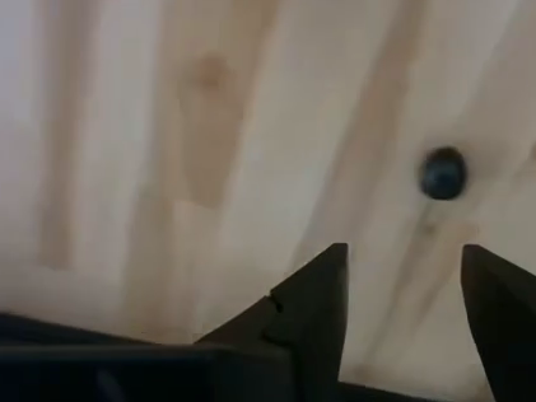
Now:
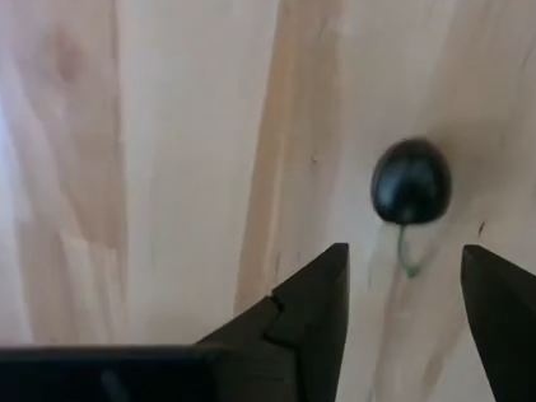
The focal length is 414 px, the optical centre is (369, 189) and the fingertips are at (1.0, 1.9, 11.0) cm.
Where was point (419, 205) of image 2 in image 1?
[447, 189]
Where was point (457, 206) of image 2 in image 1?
[465, 189]
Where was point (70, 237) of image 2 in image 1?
[180, 201]
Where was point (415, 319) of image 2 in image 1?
[424, 264]
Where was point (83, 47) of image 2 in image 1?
[230, 68]
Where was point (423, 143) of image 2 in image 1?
[453, 150]
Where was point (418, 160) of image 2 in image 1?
[452, 161]
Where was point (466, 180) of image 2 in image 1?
[473, 173]
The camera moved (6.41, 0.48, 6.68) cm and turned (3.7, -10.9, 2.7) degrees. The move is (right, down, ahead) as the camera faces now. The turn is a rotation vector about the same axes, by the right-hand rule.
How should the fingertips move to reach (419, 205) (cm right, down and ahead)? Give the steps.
Match in image 1: (447, 189)
Lens distortion: small
Without the rotation = (447, 189) rotated by (-3.7, 10.9, -2.7) degrees = (533, 211)
Shift in x = 533 - 419 = 114 px
Pixels from centre = 533 - 369 = 164 px
Depth = (focal length · move right - pixels from centre · move ahead) / shift = (414 · 6.41 - 164 · 6.68) / 114 = (2653.74 - 1095.52) / 114 = 1558.22 / 114 = 13.7 cm
Right of the camera = (x - centre x) · depth / focal length = (419 - 369) · 13.7 / 414 = 1.7 cm
Down from the camera = (y - centre y) · depth / focal length = (205 - 189) · 13.7 / 414 = 0.5 cm
Offset = (right, down, depth) - fingertips = (1.7, 0.5, 13.7) - (1.0, 1.9, 11.0) = (0.7, -1.4, 2.7) cm
Between the fingers? no
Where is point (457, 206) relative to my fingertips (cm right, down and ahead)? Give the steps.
Match in image 1: (465, 189)
Lens distortion: small
Without the rotation = (465, 189) rotated by (-3.7, 10.9, -2.7) degrees = (554, 210)
Shift in x = 554 - 457 = 97 px
Pixels from centre = 554 - 369 = 185 px
Depth = (focal length · move right - pixels from centre · move ahead) / shift = (414 · 6.41 - 185 · 6.68) / 97 = (2653.74 - 1235.8) / 97 = 1417.94 / 97 = 14.6 cm
Right of the camera = (x - centre x) · depth / focal length = (457 - 369) · 14.6 / 414 = 3.1 cm
Down from the camera = (y - centre y) · depth / focal length = (206 - 189) · 14.6 / 414 = 0.6 cm
Offset = (right, down, depth) - fingertips = (3.1, 0.6, 14.6) - (1.0, 1.9, 11.0) = (2.1, -1.3, 3.6) cm
Between the fingers? no
